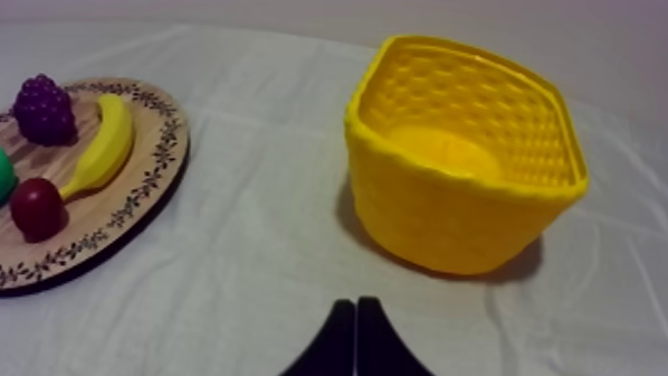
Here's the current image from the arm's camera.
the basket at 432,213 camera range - 28 centimetres
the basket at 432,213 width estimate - 16 centimetres
